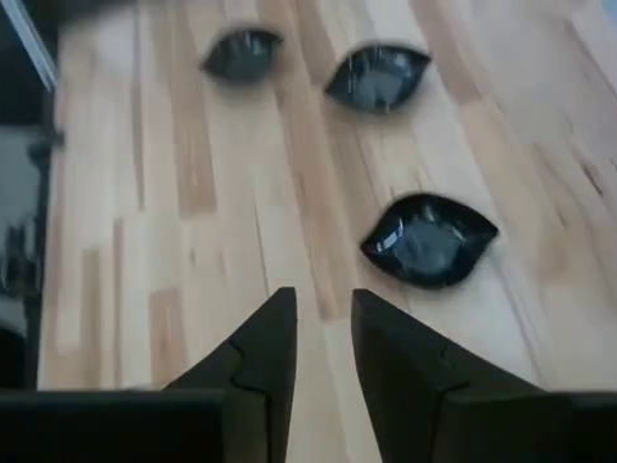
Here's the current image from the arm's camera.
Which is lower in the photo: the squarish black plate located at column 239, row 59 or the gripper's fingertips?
the gripper's fingertips

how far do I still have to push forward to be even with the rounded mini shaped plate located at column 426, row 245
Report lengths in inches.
9.1

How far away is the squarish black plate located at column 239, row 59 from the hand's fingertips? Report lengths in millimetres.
442

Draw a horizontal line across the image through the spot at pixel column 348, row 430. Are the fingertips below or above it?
above

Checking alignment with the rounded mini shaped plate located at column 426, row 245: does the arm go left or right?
right

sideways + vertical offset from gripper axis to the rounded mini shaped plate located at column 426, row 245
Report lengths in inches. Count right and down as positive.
[4.3, 3.0]

